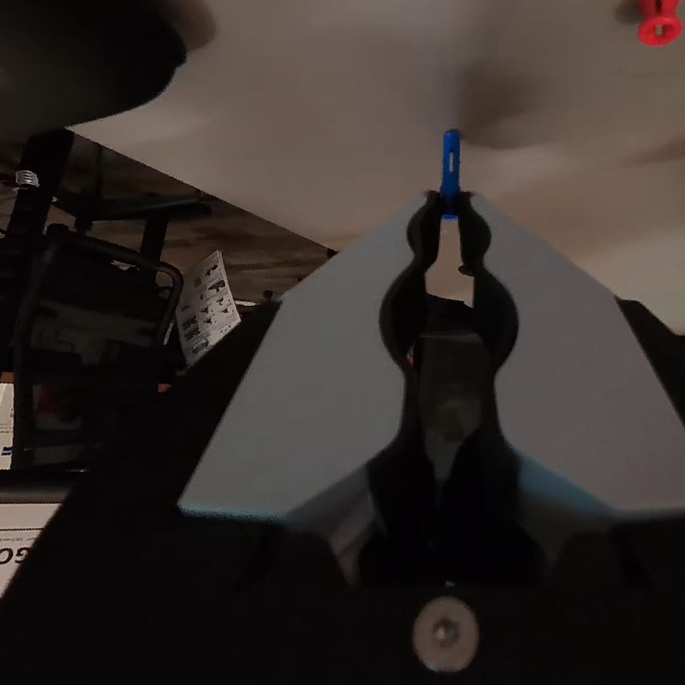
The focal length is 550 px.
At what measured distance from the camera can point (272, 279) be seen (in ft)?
12.035

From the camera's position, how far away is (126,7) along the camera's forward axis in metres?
0.102

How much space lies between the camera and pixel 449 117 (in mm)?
137

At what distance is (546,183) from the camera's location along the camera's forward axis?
170 mm

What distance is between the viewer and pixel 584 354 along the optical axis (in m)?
0.080

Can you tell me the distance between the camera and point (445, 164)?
0.461 feet

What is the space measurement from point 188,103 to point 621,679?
15.5 cm

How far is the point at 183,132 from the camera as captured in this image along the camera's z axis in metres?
0.171

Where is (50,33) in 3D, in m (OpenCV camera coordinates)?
(-0.049, -0.055, 0.100)

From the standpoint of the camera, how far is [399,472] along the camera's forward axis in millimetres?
74

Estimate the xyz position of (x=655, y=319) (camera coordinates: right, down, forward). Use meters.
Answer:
(0.052, -0.004, 0.083)

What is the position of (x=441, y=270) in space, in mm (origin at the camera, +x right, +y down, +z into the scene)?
(57, -43, 302)

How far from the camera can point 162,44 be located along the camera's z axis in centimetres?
11.0
